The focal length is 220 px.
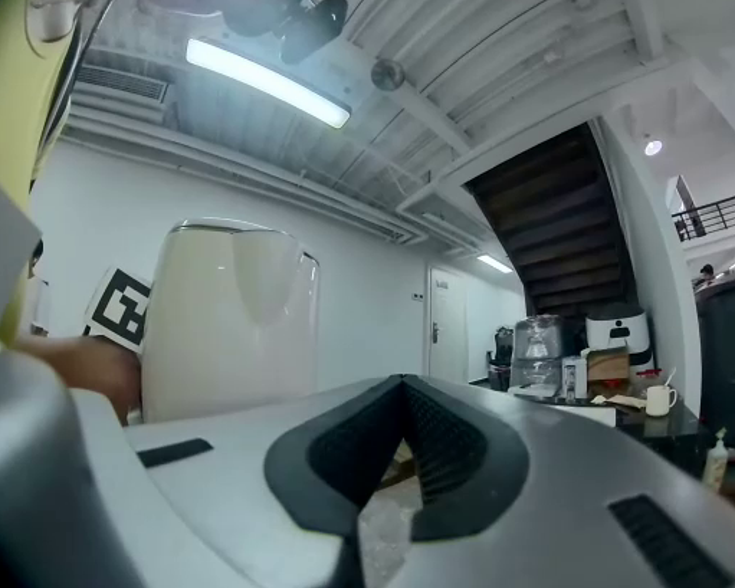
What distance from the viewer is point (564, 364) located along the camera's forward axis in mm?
1256

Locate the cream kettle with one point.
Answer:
[227,331]

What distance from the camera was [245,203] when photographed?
2194 millimetres

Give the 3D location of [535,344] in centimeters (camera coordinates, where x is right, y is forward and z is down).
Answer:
(165.1, 176.0, 54.0)

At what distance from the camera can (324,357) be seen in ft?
8.075

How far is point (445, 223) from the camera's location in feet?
8.363

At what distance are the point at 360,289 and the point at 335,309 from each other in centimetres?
42.3

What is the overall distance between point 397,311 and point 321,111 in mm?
2501

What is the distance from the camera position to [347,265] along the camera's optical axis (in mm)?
2756

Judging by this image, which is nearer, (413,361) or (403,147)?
(403,147)

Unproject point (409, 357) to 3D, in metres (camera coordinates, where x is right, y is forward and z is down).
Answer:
(0.589, 3.068, 0.927)

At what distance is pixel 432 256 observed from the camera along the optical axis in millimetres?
3597

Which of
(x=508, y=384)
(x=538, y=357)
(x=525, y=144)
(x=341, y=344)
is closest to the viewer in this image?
(x=525, y=144)

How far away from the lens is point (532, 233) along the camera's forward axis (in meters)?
1.970

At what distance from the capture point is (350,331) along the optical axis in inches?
104.79

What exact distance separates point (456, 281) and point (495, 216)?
1889 mm

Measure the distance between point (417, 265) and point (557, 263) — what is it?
2.025 m

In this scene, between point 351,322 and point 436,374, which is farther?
point 436,374
